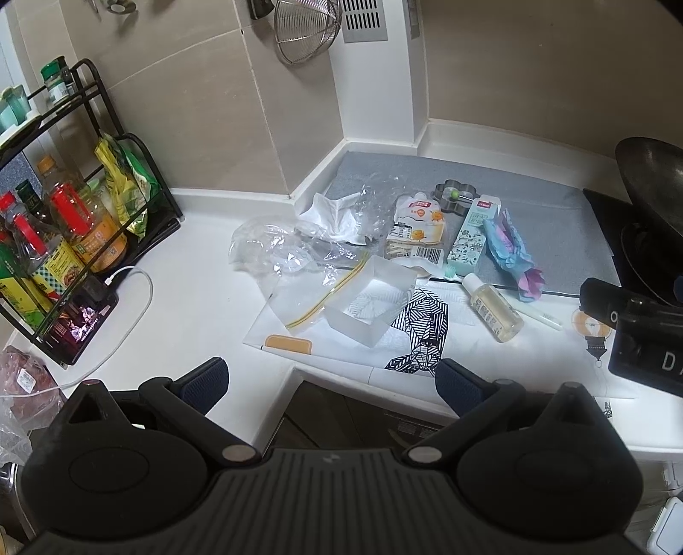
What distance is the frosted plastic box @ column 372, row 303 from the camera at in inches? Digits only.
15
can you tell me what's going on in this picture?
a black gripper is over a white kitchen counter in a corner, with plastic bags, packets and containers on it and a black rack of bottles to the left.
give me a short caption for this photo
a robot gripper facing a cluttered kitchen counter.
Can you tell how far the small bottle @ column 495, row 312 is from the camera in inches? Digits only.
13
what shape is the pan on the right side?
it's round, with a curved, bowl-like body.
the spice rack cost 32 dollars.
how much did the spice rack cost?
32 dollars
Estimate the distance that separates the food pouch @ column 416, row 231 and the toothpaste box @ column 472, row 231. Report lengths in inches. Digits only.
3
